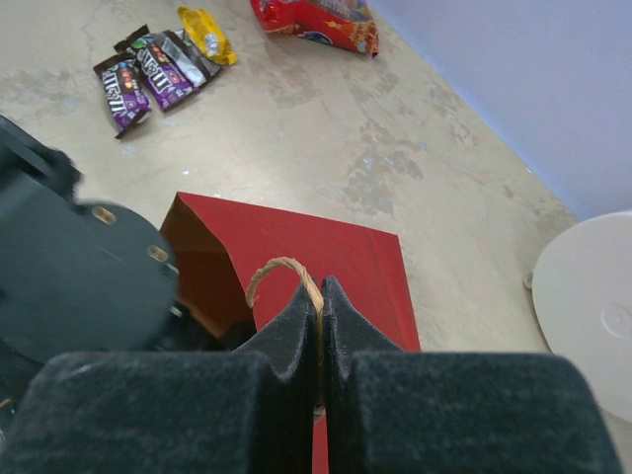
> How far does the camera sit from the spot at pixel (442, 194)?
about 0.597 metres
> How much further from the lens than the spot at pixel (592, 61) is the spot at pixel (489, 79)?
about 0.124 metres
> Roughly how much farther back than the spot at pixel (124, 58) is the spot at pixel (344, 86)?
about 0.101 metres
